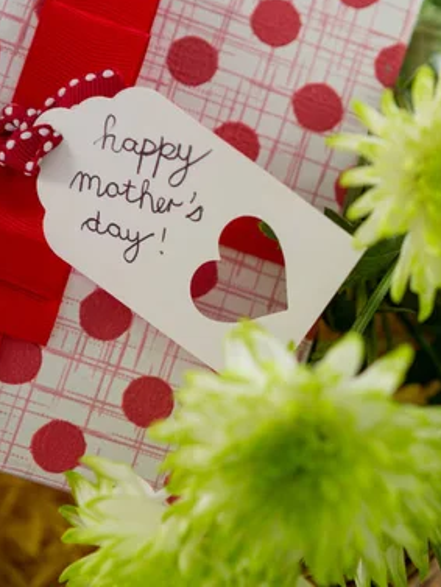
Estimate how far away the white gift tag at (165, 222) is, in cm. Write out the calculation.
Edges: (37, 119), (315, 324)
True span ≈ 9.9 cm
Span in pixels = √((315 − 37)² + (324 − 119)²) = 345 px
Focal length ≈ 1660 px
Depth = focal length × true span / span in pixels = 1660 × 9.9 / 345 = 47.6 cm
